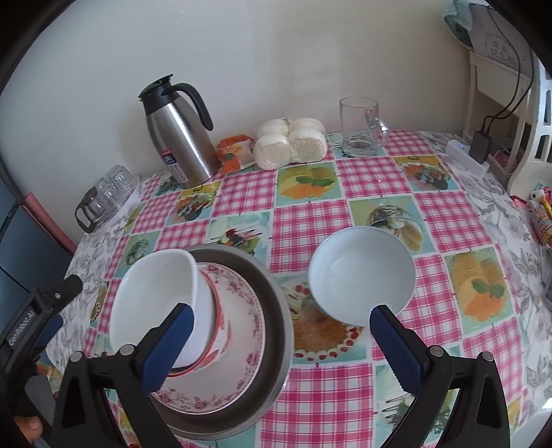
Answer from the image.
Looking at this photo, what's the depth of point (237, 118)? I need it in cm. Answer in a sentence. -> Measured from the camera, point (237, 118) is 48.9 cm away.
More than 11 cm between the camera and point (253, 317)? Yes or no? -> Yes.
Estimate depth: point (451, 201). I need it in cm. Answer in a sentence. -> Relative to the camera, point (451, 201) sits at a depth of 27.7 cm.
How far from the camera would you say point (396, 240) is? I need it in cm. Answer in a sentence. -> Point (396, 240) lies at roughly 21.0 cm from the camera.
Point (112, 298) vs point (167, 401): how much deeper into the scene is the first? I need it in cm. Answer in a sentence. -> The additional distance from the camera to point (112, 298), beyond point (167, 401), is 17.3 cm.
